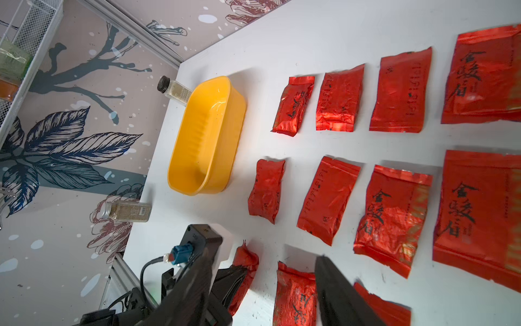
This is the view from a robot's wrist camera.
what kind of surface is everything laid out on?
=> A white tabletop
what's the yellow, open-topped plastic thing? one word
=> Bin
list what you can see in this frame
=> Several red packets, a yellow bin, small bottles or jars, a wire rack and dark gripper parts with a cable.
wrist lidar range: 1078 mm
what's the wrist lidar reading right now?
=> The wrist lidar reads 1078 mm.
Give the horizontal offset in the image from the fingertips to the spot at (205, 135).
=> Left by 15.2 cm
